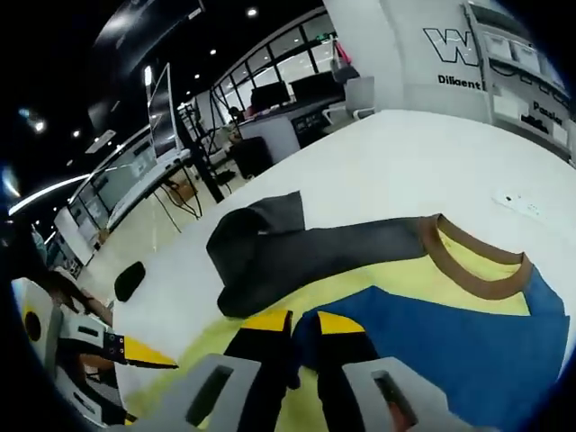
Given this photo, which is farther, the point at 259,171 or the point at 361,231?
the point at 259,171

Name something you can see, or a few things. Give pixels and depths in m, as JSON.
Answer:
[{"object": "white bench", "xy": [397, 162], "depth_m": 0.297}]

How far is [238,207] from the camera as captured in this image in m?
0.336

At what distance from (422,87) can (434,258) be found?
2.940ft

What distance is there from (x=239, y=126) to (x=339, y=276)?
259.6 centimetres

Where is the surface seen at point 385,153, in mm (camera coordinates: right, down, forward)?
(174, -144, 335)

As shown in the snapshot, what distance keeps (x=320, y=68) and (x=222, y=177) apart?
8.491 ft

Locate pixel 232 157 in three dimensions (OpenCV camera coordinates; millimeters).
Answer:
(-912, -935, 2382)

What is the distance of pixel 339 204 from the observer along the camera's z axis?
250 mm

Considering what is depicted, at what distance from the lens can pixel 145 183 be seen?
0.354 meters

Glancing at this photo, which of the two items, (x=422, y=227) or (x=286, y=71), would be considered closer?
(x=422, y=227)

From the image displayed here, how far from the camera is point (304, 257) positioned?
0.627ft

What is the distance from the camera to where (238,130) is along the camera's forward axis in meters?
2.267

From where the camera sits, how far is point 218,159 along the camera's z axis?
11.872 feet

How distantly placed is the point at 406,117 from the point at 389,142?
0.316m

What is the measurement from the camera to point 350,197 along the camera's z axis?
25.7 cm

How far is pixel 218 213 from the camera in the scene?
1.125 feet

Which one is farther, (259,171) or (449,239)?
(259,171)
